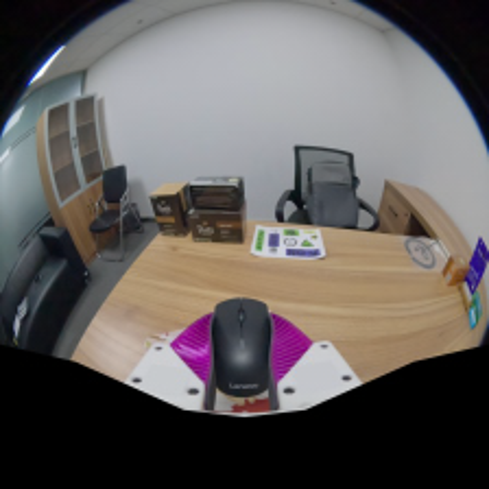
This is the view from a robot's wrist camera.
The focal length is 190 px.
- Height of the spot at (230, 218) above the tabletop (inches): 3
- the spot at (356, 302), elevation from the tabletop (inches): 0
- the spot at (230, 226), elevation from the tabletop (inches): 2
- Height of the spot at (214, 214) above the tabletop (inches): 4
